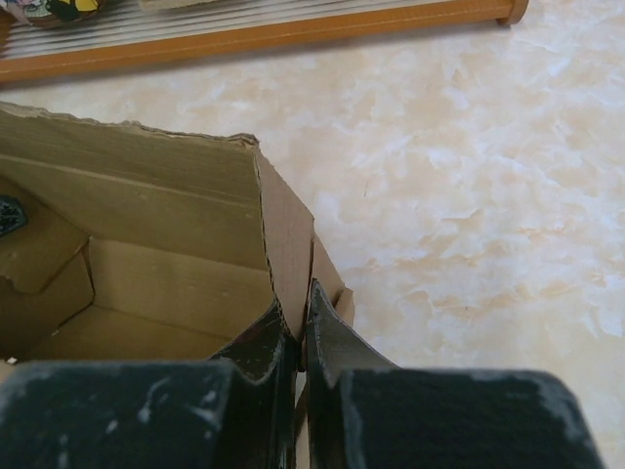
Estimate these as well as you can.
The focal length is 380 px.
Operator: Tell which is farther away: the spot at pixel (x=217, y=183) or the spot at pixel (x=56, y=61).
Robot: spot at pixel (x=56, y=61)
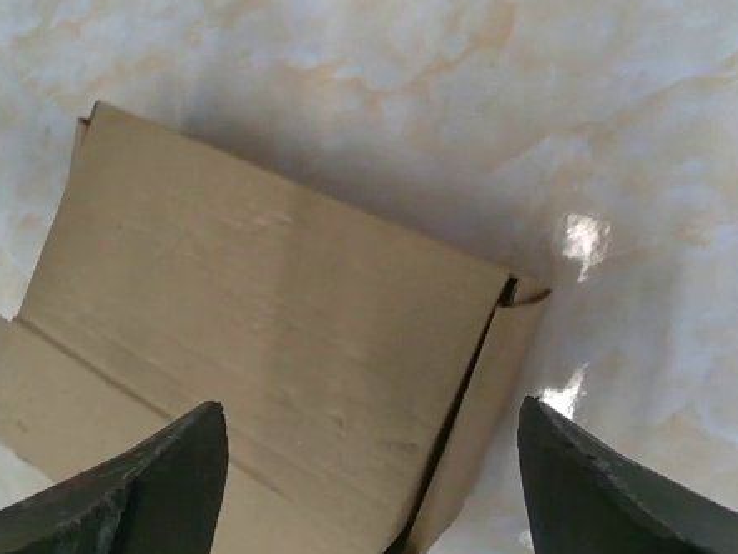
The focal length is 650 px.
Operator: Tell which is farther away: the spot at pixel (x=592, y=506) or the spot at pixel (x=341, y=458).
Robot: spot at pixel (x=341, y=458)
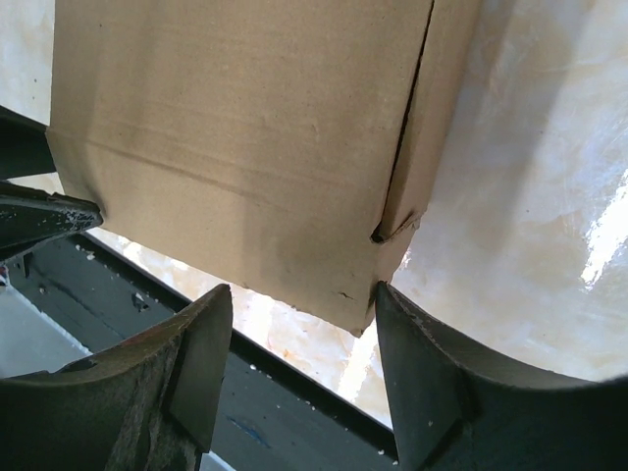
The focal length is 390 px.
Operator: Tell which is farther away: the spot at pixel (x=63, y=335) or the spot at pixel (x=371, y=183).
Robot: spot at pixel (x=63, y=335)
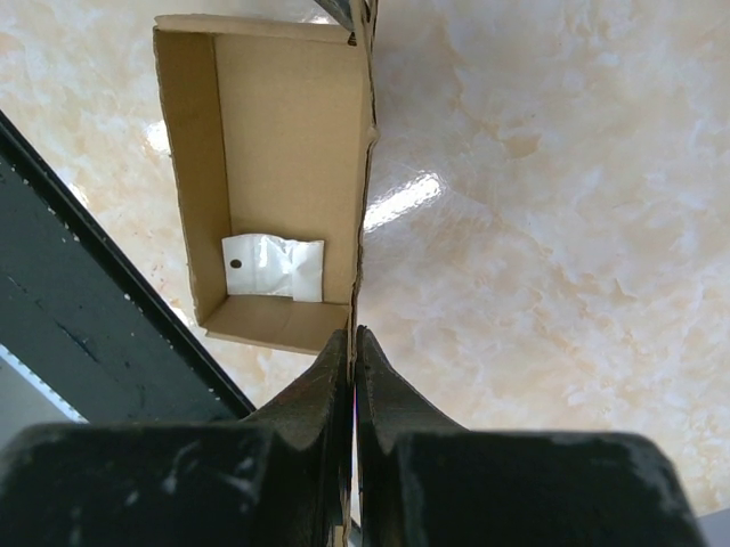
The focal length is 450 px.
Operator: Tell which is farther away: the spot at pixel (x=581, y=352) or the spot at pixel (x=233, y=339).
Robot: spot at pixel (x=581, y=352)
